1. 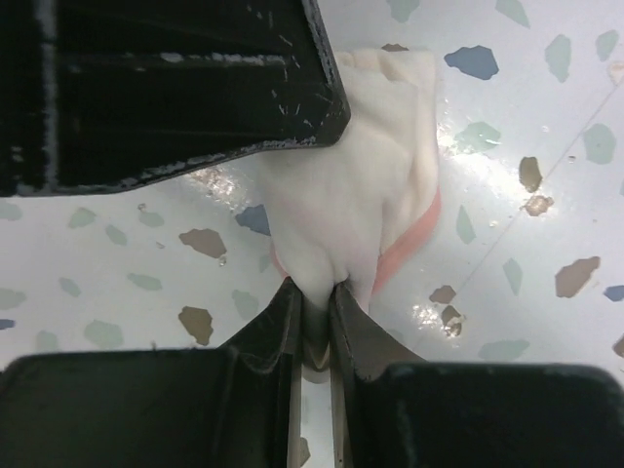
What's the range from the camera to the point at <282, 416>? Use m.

~0.063 metres

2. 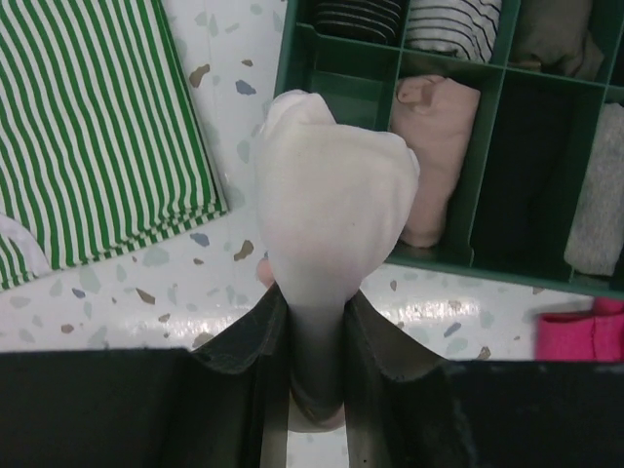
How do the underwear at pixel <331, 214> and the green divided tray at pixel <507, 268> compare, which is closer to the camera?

the underwear

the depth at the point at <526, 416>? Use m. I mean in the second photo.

~0.030 metres

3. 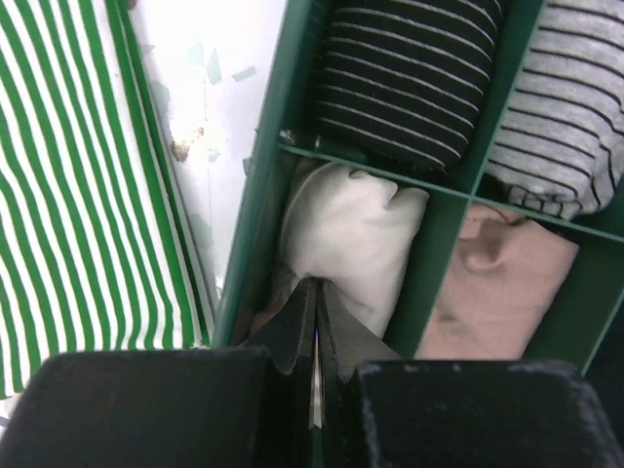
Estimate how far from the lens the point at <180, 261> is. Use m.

~0.176 metres

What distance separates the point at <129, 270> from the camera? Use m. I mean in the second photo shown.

~0.299 metres

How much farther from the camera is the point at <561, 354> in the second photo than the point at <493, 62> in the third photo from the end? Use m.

0.148 metres

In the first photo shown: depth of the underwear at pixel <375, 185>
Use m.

~0.127 metres

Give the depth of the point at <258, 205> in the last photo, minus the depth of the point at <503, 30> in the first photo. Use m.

-0.039 metres

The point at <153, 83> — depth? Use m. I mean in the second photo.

~0.270 metres

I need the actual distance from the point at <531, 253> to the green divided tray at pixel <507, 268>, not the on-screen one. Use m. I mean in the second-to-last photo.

~0.033 metres

